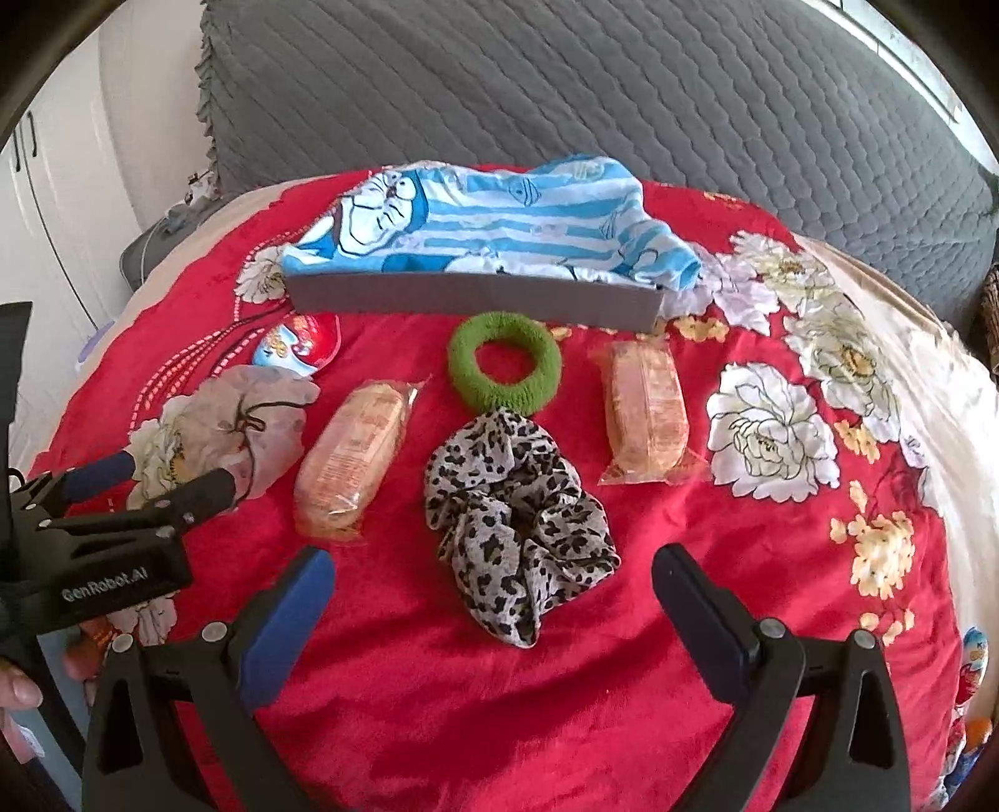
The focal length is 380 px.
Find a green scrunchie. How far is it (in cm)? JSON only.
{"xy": [529, 396], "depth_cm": 19.8}
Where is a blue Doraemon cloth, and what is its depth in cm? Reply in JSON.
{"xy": [570, 218], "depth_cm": 35.5}
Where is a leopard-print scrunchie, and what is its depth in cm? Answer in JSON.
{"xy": [511, 553], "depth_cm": 13.6}
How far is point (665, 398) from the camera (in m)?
0.186
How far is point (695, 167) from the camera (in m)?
0.472
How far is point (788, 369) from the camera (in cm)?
22.0
